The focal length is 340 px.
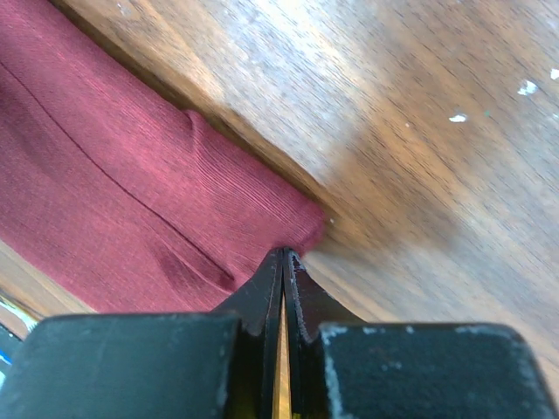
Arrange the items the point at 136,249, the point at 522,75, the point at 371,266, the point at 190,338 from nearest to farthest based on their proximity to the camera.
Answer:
1. the point at 190,338
2. the point at 522,75
3. the point at 371,266
4. the point at 136,249

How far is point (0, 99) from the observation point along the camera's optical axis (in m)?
0.176

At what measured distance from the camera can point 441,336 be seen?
3.3 centimetres

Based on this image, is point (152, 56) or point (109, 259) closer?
point (152, 56)

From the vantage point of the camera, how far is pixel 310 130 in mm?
131

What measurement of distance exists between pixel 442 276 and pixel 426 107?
69 mm

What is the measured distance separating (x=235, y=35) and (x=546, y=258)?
138mm

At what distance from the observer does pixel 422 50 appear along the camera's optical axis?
4.13 inches

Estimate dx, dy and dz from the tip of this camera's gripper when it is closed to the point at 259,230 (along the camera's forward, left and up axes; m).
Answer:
(0.001, 0.010, 0.011)

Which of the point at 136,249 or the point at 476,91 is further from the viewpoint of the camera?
the point at 136,249

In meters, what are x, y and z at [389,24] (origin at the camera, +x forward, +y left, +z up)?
(0.105, -0.032, 0.059)

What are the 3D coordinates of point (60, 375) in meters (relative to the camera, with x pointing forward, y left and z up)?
(0.030, 0.020, -0.014)

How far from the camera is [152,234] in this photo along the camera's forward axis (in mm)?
181

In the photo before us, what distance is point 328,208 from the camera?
14.4 cm

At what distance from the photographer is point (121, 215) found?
0.185m

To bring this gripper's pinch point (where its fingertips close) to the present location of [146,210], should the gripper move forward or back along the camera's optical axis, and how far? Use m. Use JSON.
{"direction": "forward", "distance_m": 0.026}

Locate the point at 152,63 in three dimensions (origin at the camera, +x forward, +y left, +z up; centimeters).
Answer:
(14.2, 5.6, 6.3)

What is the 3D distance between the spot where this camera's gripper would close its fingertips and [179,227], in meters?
0.058

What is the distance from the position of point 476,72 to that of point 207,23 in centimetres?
9.4

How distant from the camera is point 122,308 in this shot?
22.7cm

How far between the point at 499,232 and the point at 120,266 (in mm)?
198

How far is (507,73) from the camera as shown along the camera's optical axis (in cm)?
10.0

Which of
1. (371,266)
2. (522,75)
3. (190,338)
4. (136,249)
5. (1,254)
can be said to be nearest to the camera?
(190,338)

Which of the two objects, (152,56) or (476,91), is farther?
(152,56)

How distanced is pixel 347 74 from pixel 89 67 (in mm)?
110

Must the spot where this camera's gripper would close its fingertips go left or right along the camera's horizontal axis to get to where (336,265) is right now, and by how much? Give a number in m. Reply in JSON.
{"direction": "right", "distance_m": 0.024}

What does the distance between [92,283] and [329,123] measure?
195 millimetres
